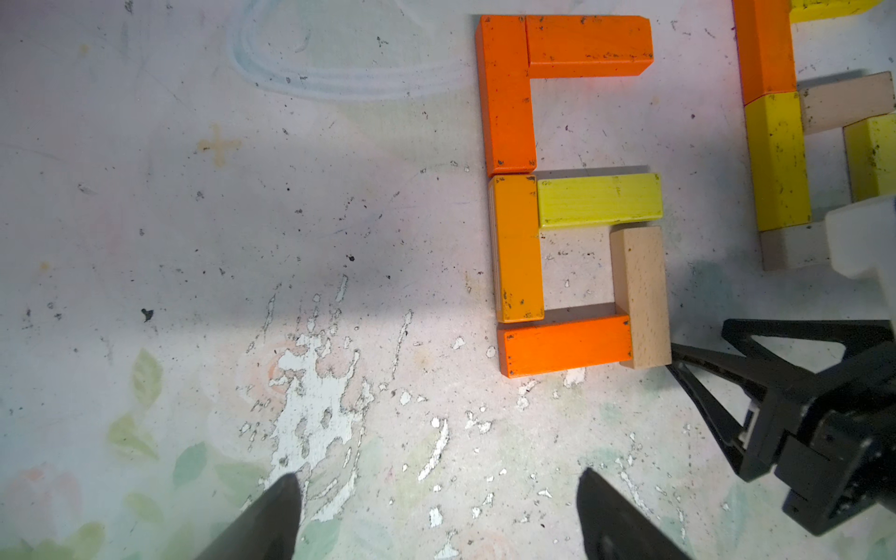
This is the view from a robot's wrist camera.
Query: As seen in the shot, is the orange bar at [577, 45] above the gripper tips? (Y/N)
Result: Y
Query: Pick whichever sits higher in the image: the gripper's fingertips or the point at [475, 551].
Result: the gripper's fingertips
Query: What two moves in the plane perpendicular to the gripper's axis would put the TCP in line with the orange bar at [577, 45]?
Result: right: 88 millimetres and up: 133 millimetres
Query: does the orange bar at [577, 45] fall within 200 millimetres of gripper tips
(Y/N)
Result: N
